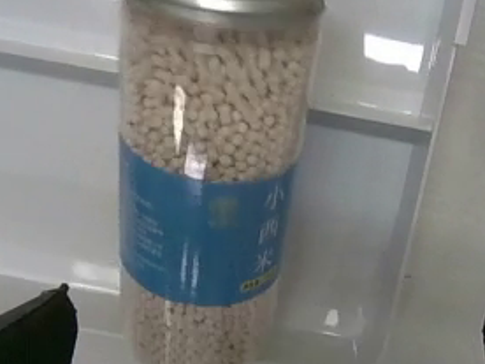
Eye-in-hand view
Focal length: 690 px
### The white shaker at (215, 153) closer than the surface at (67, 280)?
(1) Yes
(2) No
(1) Yes

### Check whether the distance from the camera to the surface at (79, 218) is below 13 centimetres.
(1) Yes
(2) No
(2) No

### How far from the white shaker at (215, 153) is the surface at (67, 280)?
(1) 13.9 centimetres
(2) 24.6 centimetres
(1) 13.9 centimetres

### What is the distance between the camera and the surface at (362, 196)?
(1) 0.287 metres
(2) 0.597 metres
(1) 0.287 metres

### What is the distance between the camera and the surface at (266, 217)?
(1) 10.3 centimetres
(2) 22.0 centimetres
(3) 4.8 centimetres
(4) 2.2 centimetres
(2) 22.0 centimetres

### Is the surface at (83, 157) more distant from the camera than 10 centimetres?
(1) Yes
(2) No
(1) Yes

